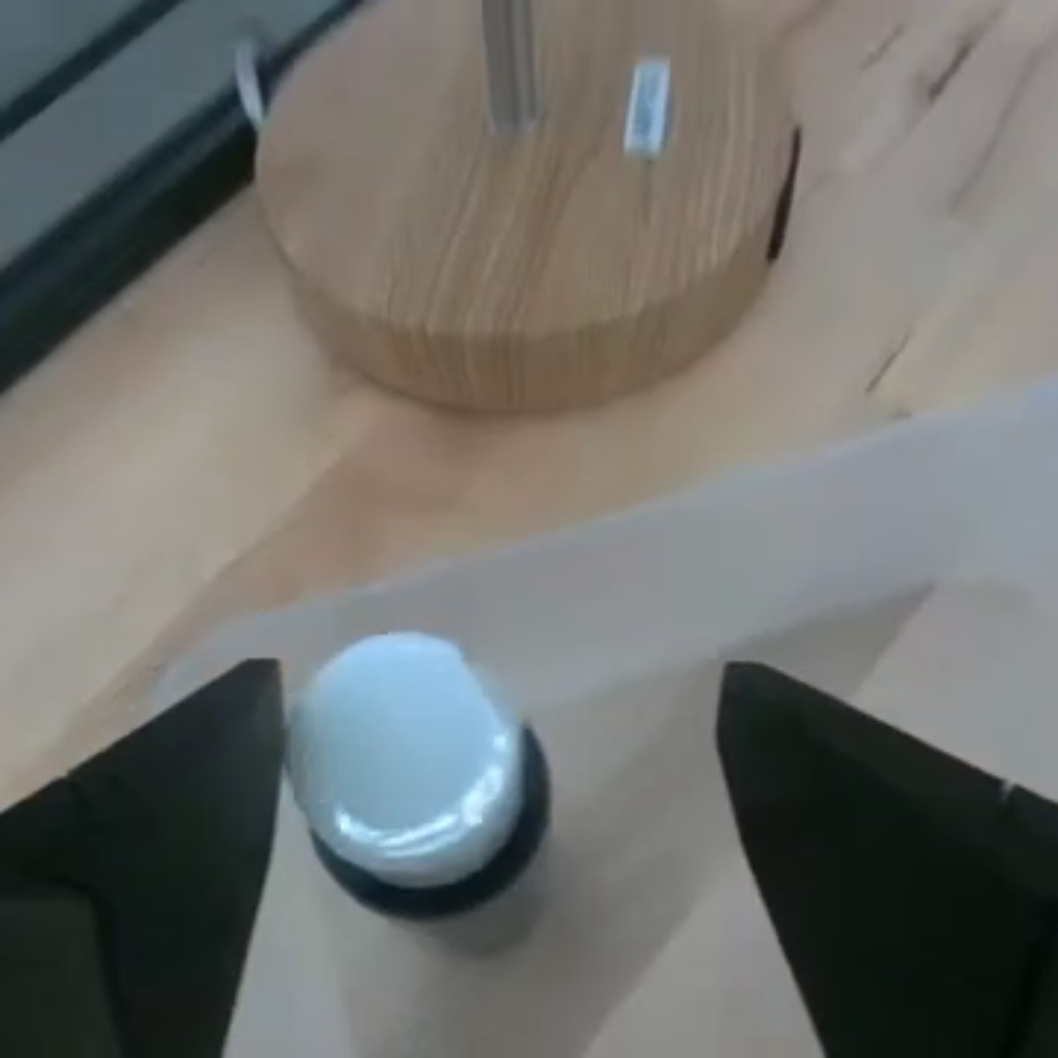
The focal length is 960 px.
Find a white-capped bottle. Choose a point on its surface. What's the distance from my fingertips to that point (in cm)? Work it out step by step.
Where the fingertips would meet: at (529, 704), depth ≈ 11.0 cm
White-capped bottle: at (412, 771), depth ≈ 10.6 cm
Ahead = object depth - fingertip depth = 10.6 - 11.0 = -0.4 cm
Right of the fingertips ≈ -1.3 cm
Down from the fingertips ≈ 0.7 cm
Total distance = sqrt(ahead^2 + right^2 + down^2) = sqrt((-0.4)^2 + (-1.3)^2 + 0.7^2) = 1.5 cm
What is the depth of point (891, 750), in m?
0.08
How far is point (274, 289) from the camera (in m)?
0.28
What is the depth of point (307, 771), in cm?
10.7
